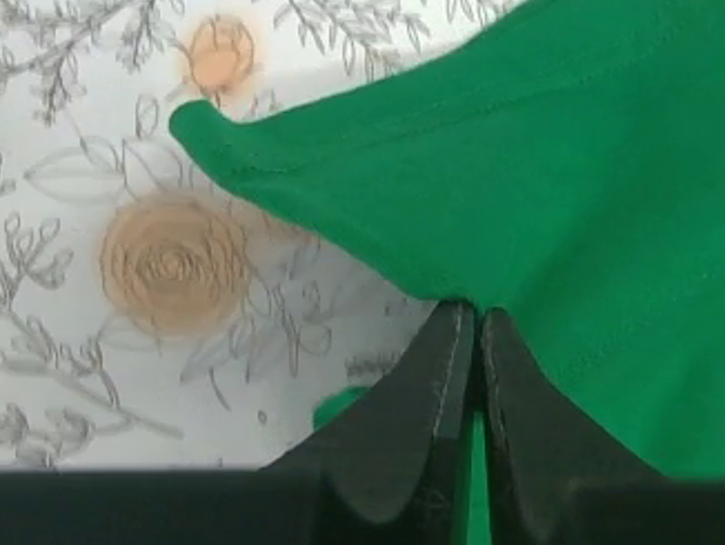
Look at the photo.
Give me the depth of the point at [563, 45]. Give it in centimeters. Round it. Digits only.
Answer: 22
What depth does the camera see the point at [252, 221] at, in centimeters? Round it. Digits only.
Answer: 24
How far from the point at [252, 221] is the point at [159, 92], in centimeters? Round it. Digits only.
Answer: 4
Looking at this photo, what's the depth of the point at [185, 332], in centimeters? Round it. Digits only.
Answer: 24
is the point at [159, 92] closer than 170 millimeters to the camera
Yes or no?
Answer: no
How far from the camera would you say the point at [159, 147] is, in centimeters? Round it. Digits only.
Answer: 24
